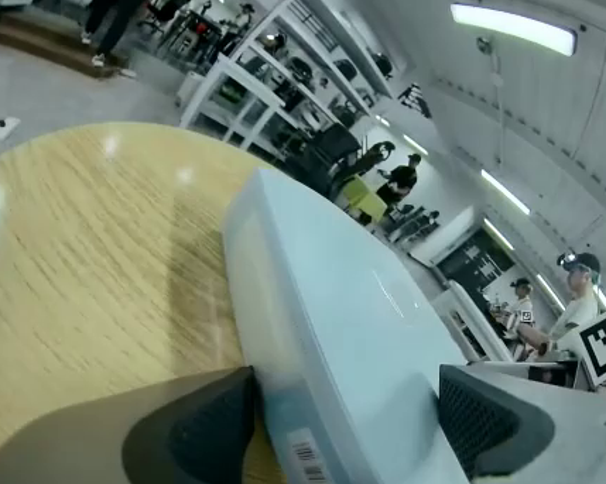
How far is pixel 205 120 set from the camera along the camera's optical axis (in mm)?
2462

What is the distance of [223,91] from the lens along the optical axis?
105.40 inches

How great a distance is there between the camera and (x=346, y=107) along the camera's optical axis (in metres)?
2.961

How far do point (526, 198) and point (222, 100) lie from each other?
5634 mm

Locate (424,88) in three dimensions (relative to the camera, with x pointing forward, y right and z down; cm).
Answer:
(316.6, 210.5, -301.1)

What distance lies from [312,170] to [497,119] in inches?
113.99

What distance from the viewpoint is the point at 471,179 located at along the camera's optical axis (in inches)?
180.08

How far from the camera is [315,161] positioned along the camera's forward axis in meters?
1.850

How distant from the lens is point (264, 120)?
1681mm

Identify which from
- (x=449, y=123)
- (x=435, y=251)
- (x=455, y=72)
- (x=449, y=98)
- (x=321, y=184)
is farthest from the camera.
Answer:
(x=435, y=251)

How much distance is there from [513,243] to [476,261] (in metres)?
1.141

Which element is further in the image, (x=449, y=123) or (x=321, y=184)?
(x=449, y=123)

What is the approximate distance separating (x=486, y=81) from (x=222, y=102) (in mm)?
3656

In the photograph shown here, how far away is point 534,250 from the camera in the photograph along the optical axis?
11.534 feet

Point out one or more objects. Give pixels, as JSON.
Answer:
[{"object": "folder", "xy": [339, 306]}, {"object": "barcode label", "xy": [307, 469]}]

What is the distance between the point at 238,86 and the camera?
2701 mm

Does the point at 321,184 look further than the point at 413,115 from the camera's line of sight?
No

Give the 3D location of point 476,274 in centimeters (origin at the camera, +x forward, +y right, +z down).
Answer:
(438.9, 453.6, 80.7)
